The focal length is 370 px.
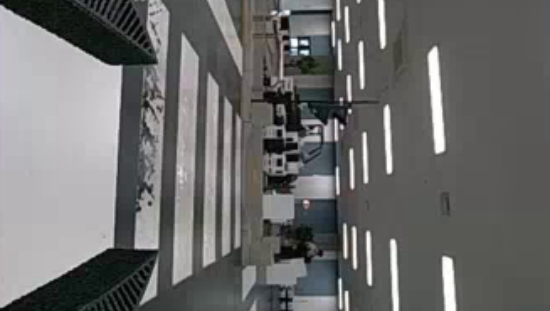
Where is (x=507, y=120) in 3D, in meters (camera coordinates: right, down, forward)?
(1.837, -0.280, 2.814)

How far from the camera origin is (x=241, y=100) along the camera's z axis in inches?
263.58

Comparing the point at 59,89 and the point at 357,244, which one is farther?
the point at 357,244

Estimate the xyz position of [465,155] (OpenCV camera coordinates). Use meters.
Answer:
(1.891, 0.000, 3.563)

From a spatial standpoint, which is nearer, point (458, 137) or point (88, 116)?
point (88, 116)

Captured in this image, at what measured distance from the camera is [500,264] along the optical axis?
2924 millimetres

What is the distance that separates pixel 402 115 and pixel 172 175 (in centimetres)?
398.3

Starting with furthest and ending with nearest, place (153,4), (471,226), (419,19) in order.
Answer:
1. (419,19)
2. (471,226)
3. (153,4)

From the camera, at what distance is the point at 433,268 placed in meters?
4.431

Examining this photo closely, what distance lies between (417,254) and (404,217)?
79.4 cm

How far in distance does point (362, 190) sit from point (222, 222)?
5244mm

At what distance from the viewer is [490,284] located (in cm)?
308.6

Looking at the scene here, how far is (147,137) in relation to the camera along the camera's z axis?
8.573 ft

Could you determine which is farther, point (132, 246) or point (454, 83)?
point (454, 83)

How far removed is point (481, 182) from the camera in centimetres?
320.8

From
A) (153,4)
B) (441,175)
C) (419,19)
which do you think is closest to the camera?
(153,4)

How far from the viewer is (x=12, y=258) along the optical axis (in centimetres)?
43.5

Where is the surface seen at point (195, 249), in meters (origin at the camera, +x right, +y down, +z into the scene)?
(-0.806, 0.965, 3.764)

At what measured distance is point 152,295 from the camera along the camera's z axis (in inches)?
105.00

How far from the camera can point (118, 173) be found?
7.228 ft

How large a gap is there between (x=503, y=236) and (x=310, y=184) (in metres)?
11.803

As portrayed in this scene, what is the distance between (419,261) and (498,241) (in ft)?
7.110

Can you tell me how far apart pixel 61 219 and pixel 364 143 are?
29.134 ft
